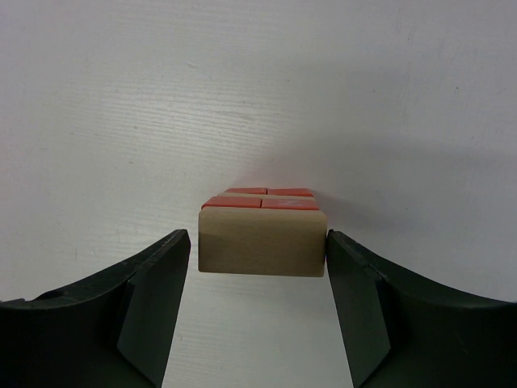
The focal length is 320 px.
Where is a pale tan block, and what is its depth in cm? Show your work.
Position in the image: (254, 242)
Opposite edges: (199, 239), (325, 243)
Apparent span = √((325 - 199)² + (243 - 239)²) = 126 px
True span ≈ 5.7 cm
Distance from the camera = focal length · true span / apparent span = 320 · 5.7 / 126 = 14.5 cm
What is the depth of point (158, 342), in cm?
10.7
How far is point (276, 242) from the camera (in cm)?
14.3
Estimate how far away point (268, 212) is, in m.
0.145
